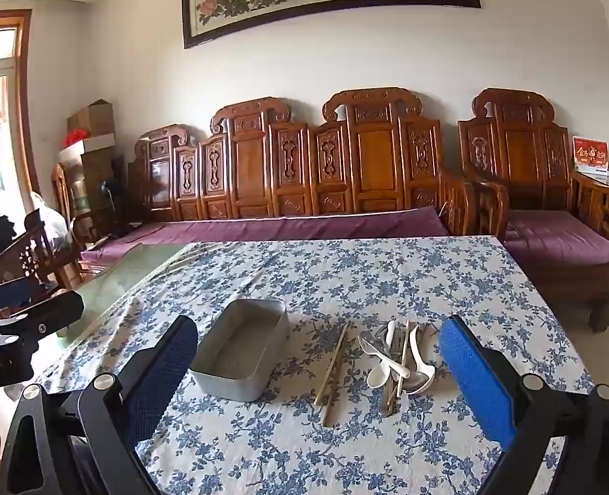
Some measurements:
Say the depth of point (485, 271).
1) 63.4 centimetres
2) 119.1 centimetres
1
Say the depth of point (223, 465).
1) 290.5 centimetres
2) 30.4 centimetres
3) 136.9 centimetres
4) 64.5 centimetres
2
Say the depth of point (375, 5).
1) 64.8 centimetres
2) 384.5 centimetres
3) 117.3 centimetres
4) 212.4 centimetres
3
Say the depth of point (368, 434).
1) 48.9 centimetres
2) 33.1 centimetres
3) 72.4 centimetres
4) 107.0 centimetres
2
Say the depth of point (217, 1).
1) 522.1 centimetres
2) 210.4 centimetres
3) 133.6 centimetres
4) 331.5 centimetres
3
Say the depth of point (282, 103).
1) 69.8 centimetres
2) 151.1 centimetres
2
